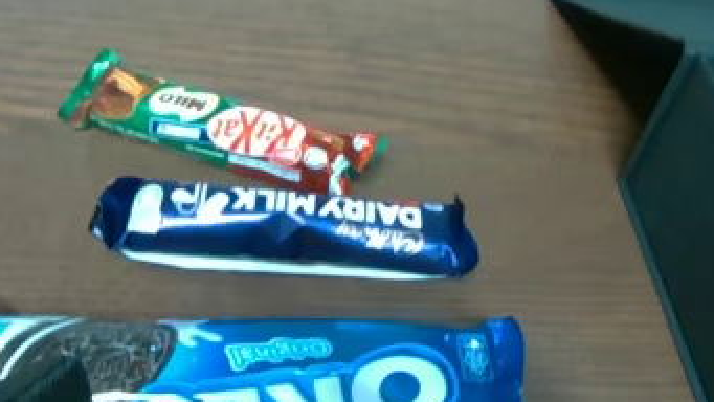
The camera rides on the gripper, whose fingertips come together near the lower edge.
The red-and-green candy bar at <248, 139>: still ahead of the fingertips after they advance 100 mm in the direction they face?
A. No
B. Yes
B
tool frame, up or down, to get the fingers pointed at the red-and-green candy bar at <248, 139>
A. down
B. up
A
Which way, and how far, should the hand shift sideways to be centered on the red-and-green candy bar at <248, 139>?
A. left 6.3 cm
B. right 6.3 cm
A
